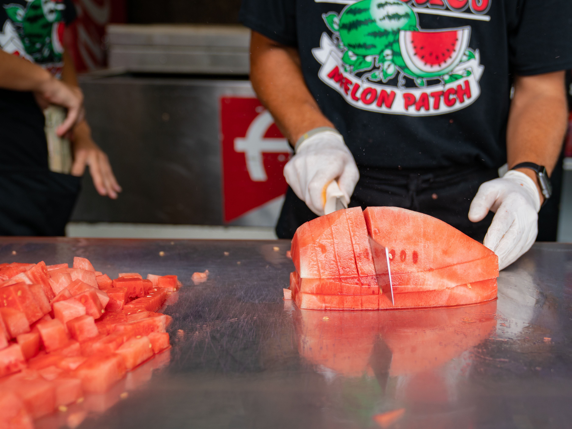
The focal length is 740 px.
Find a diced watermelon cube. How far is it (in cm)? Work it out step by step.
Pixel: (100, 372)
Edges: (81, 380), (124, 362)
Size in the image = sqrt((124 - 81)**2 + (380 - 362)**2) = 47 px
Real size ~ 4.5 cm
Depth = focal length * real size / size in the image = 740 * 4.5 / 47 = 70.9 cm
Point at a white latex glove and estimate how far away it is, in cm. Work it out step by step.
Pixel: (508, 214)
Edges: (508, 171), (508, 265)
Size in the image = 265 - 171 = 94 px
Real size ~ 12.5 cm
Depth = focal length * real size / size in the image = 740 * 12.5 / 94 = 98.4 cm
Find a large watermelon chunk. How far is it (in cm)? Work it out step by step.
Pixel: (425, 250)
Edges: (367, 227), (497, 276)
Size in the image = sqrt((497 - 367)**2 + (276 - 227)**2) = 139 px
Real size ~ 16.7 cm
Depth = focal length * real size / size in the image = 740 * 16.7 / 139 = 88.9 cm
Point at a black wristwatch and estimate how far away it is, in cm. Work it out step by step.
Pixel: (539, 176)
Edges: (525, 162), (551, 195)
Size in the image = sqrt((551 - 525)**2 + (195 - 162)**2) = 42 px
Real size ~ 5.9 cm
Depth = focal length * real size / size in the image = 740 * 5.9 / 42 = 104.0 cm
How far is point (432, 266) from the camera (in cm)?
88.3
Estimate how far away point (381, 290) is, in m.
0.870
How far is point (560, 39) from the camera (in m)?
1.080
